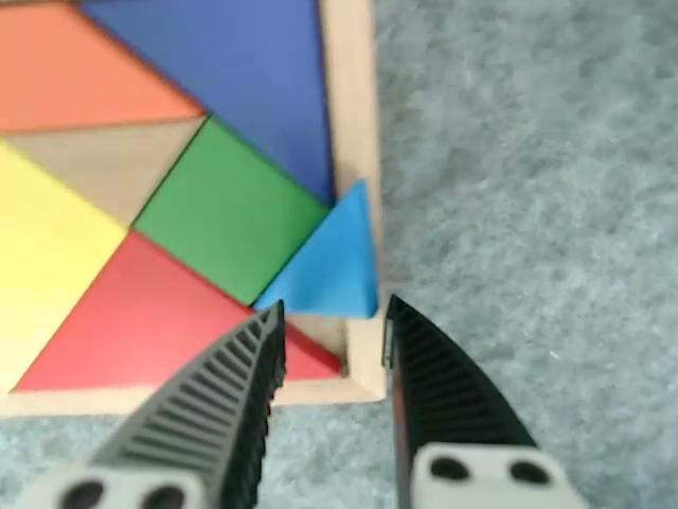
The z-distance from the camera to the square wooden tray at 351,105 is 11.5 centimetres.
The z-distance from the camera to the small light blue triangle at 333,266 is 12.6 centimetres.
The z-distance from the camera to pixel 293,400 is 14.6 centimetres.
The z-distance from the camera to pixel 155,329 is 14.0 centimetres.
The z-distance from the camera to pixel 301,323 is 14.2 centimetres.
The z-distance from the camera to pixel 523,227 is 13.0 centimetres.
